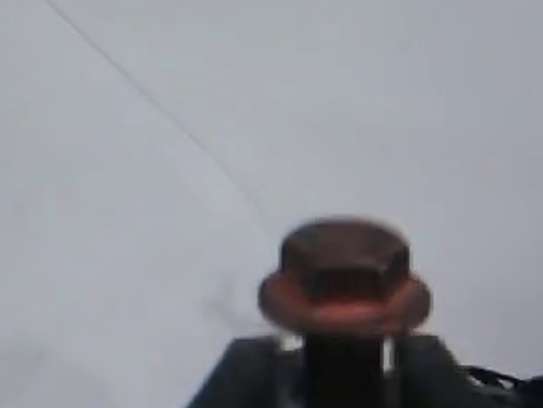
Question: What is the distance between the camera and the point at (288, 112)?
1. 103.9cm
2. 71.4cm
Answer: 2

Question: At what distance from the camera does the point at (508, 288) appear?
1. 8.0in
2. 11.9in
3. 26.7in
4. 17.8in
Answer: 3

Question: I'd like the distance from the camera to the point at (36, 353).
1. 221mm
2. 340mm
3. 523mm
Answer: 3

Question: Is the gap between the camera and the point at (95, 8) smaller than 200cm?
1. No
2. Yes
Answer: 2

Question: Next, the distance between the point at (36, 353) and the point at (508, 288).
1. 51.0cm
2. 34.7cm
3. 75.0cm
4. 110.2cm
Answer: 2

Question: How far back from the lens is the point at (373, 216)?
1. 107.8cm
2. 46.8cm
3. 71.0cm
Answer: 3

